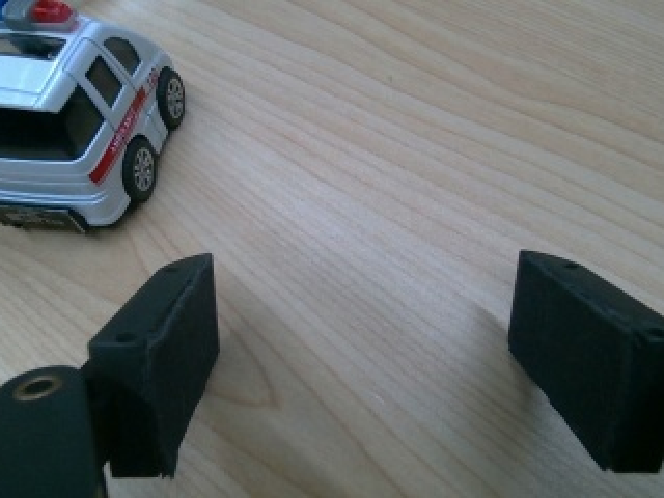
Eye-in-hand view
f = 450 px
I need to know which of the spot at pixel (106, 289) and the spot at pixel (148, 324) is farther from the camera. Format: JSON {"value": "spot at pixel (106, 289)"}
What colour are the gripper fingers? Black.
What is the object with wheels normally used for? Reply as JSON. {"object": "toy vehicle", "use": "children's play"}
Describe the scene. A small toy emergency vehicle sits at the top left of a light wood-grain surface. Two black gripper fingers reach in from the lower left and right, with nothing between them.
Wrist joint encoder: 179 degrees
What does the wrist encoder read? The wrist joint encoder reads 179 degrees.
